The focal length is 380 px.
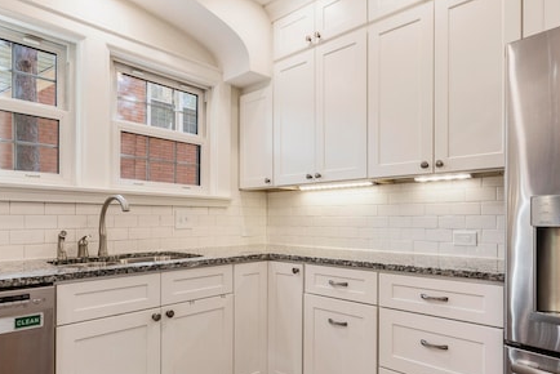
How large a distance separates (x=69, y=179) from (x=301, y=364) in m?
1.75

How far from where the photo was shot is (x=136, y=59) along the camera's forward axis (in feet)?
8.28

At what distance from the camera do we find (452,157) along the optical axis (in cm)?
197

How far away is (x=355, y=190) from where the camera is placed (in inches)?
106

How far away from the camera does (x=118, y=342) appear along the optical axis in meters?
1.70

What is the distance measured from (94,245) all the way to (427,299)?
72.5 inches

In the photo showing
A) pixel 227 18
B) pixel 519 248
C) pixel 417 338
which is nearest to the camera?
pixel 519 248

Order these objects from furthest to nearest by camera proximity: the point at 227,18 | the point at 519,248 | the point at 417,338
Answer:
the point at 227,18 > the point at 417,338 > the point at 519,248

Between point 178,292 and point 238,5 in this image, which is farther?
point 238,5

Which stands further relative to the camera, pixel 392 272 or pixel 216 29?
pixel 216 29

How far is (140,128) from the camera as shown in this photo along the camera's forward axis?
2.55 metres

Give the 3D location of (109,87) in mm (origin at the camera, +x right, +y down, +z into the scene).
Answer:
(-1036, -596, 2356)

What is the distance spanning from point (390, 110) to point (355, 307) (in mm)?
1110

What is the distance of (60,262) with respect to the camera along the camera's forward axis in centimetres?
198

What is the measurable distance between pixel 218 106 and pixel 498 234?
80.6 inches

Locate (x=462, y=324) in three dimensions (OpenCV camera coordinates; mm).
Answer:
(801, 607, 1656)

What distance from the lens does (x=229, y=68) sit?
9.53ft

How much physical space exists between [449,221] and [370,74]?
973 millimetres

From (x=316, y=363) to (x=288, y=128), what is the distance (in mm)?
1553

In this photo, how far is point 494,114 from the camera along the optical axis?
1.85m

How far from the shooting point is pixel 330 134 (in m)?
2.49

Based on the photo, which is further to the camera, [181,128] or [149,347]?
[181,128]

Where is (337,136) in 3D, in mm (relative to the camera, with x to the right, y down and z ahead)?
(358, -311, 2456)
